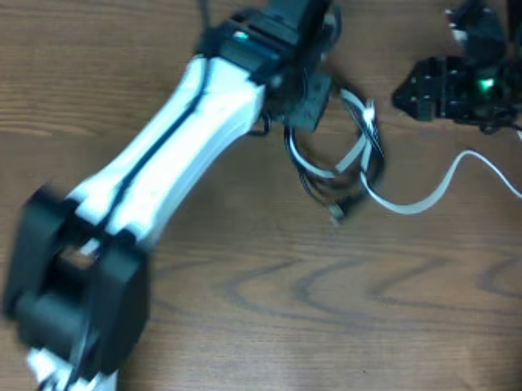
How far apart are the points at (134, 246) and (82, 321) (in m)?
0.07
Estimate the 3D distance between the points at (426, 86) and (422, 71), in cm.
1.7
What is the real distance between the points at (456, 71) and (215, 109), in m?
0.31
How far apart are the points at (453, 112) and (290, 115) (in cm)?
17.0
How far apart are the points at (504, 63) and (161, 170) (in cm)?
37.9
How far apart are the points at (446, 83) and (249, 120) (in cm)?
25.1
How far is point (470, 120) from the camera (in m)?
0.73
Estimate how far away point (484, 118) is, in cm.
74.4
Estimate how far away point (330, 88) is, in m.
0.75
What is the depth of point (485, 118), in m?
0.74
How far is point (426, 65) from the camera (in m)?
0.74
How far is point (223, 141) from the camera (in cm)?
56.7
